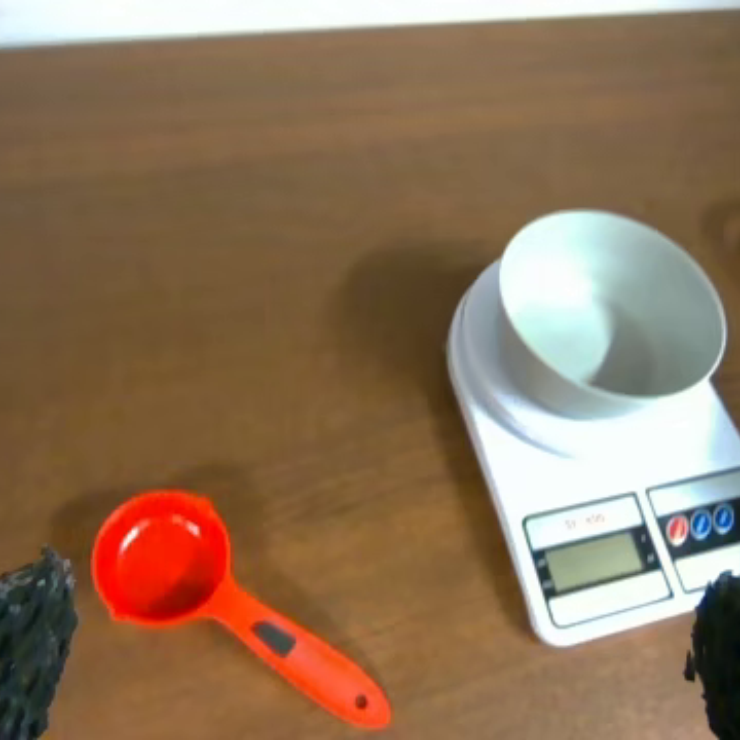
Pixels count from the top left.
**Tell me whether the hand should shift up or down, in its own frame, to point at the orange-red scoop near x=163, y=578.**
Shift down.

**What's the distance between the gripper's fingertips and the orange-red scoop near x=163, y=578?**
Roughly 24.9 centimeters.

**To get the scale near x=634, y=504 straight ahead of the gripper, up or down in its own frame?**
It's down.

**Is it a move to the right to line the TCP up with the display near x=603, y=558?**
Yes.

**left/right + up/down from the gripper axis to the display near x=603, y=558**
Shift 10.5 centimeters right and 16.1 centimeters down.

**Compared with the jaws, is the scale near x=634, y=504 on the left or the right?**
right

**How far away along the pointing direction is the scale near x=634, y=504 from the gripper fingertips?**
21.4 centimeters more.

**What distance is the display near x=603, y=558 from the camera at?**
Close to 33.6 centimeters.

